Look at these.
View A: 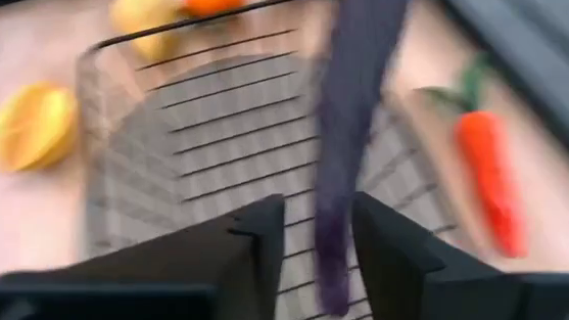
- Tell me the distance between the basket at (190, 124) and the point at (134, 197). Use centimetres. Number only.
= 10.2
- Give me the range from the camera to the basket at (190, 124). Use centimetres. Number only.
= 38.4
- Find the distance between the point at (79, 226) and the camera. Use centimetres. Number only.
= 33.7
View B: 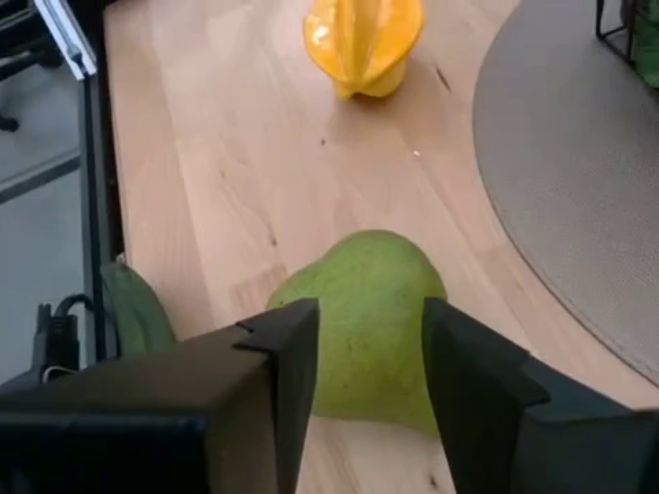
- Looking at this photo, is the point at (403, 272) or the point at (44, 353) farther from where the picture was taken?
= point at (44, 353)
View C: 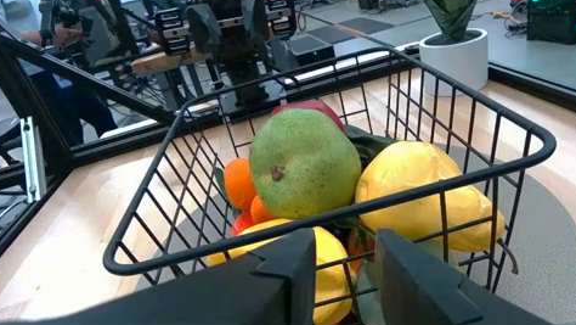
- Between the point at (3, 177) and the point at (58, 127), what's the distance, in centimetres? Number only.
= 13.7
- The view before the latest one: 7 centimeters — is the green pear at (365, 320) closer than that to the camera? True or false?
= False
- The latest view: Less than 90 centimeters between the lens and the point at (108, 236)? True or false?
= True
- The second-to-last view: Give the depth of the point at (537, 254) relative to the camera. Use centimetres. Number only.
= 22.2
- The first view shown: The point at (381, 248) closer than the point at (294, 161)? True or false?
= True
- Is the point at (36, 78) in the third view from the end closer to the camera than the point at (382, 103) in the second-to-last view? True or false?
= False
